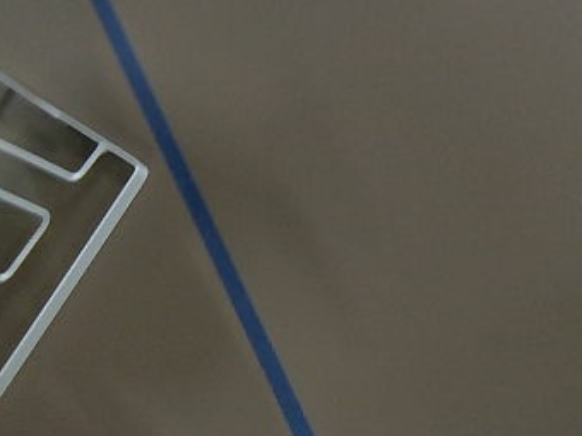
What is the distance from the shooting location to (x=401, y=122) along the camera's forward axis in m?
0.42

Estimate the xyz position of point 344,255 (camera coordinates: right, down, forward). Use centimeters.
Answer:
(2.8, 1.9, 41.1)

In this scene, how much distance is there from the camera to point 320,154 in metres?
0.42

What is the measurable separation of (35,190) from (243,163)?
0.374ft

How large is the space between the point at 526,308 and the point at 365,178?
0.11 metres

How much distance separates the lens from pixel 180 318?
1.375ft

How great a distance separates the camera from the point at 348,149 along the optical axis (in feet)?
1.39

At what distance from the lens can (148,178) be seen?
43.8 centimetres

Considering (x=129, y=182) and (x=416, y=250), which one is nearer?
(x=416, y=250)

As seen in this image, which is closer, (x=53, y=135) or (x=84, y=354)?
(x=84, y=354)

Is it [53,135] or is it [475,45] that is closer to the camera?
[475,45]

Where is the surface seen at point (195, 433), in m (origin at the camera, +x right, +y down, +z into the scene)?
(-0.048, 0.110, 0.405)

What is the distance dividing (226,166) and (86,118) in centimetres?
8.3

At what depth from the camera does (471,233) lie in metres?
0.40

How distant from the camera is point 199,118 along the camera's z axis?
0.44 meters

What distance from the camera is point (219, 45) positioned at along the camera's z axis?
1.467ft

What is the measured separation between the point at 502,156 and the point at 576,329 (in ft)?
0.32

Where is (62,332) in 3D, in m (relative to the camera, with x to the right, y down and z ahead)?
(-0.119, 0.061, 0.428)

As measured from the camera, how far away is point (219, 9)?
45.2 cm

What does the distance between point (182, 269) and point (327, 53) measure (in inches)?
5.47

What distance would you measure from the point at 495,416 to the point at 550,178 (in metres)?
0.12
